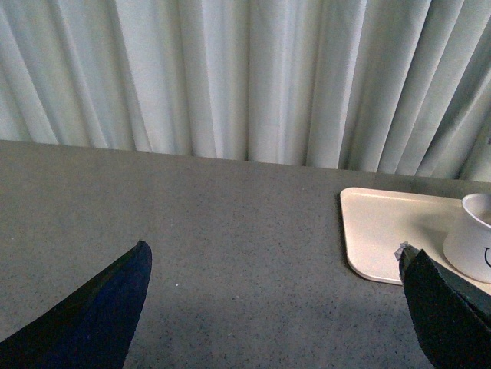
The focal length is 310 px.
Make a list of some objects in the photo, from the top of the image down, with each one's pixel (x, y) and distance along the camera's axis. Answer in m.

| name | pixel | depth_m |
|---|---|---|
| white curtain | [385, 86] | 0.577 |
| beige tray | [376, 222] | 0.522 |
| white mug | [467, 244] | 0.399 |

